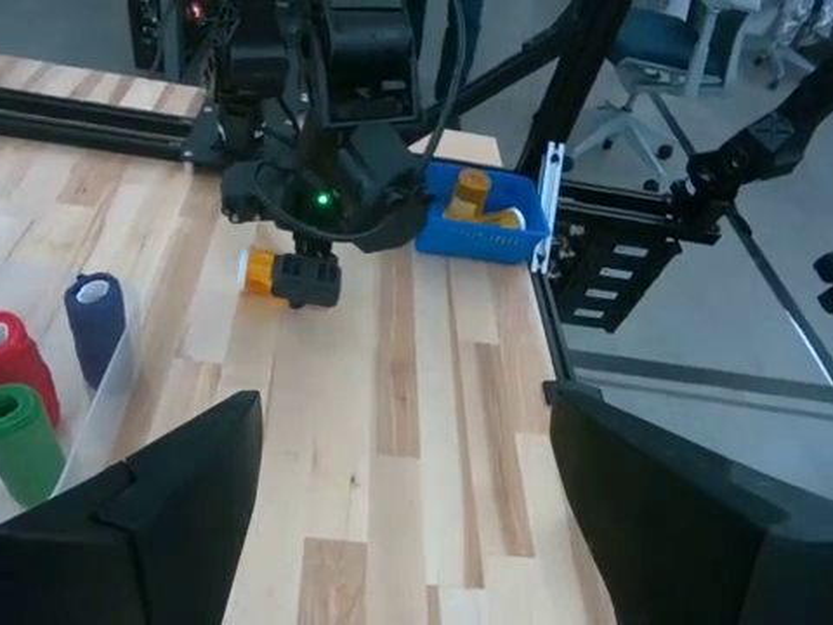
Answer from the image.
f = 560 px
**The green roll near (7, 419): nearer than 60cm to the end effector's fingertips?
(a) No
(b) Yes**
b

